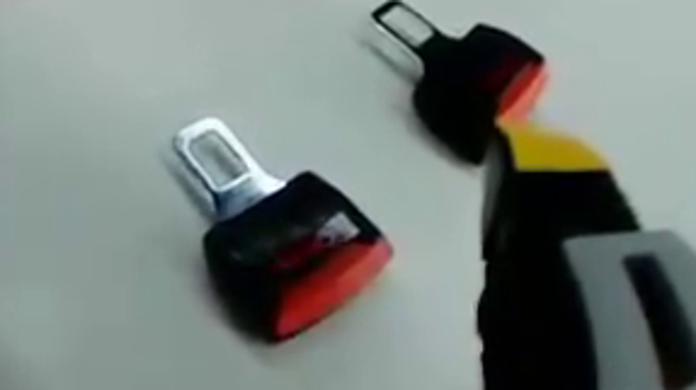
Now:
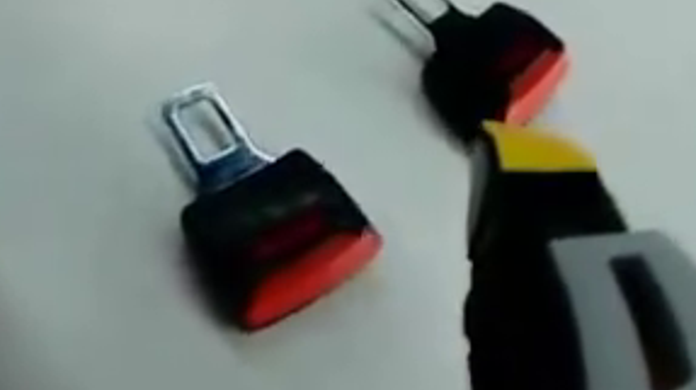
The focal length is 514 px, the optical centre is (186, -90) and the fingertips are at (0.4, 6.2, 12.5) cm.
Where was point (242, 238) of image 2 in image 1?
[262, 257]
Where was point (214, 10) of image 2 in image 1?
[211, 48]
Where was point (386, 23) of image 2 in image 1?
[376, 49]
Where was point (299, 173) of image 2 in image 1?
[310, 193]
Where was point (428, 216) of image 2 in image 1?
[432, 228]
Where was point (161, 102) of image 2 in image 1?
[170, 138]
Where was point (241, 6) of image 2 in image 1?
[236, 42]
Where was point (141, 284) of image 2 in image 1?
[167, 307]
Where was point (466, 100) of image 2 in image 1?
[456, 118]
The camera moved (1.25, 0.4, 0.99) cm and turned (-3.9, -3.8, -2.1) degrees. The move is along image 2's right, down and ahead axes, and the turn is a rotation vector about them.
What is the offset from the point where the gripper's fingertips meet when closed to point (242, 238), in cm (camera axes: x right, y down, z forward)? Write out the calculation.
Match in image 1: (262, 257)
Lens distortion: too large to triangulate
Depth ≈ 12.2 cm
Right of the camera ≈ 1.6 cm
Down from the camera ≈ 9.2 cm
From the fingertips = (right, down, depth) - fingertips = (1.6, 9.2, 12.2) - (0.4, 6.2, 12.5) = (1.2, 3.0, -0.3) cm
Would the fingertips close on that exact spot? no
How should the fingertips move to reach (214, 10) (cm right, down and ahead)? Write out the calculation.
Match in image 1: (211, 48)
Lens distortion: small
Without the rotation = (211, 48) rotated by (3.9, 3.8, 2.1) degrees = (240, 13)
Disparity in x = 240 - 214 = 26 px
Pixels from centre = 240 - 186 = 54 px
Depth = (focal length · move right - pixels from centre · move ahead) / disparity = (514 · 1.25 - 54 · 0.99) / 26 = (642.5 - 53.46) / 26 = 589.04 / 26 = 22.7 cm
Right of the camera = (x - centre x) · depth / focal length = (214 - 186) · 22.7 / 514 = 1.2 cm
Down from the camera = (y - centre y) · depth / focal length = (10 - (-90)) · 22.7 / 514 = 4.4 cm
From the fingertips = (right, down, depth) - fingertips = (1.2, 4.4, 22.7) - (0.4, 6.2, 12.5) = (0.8, -1.8, 10.2) cm
Would the fingertips close on that exact spot? no
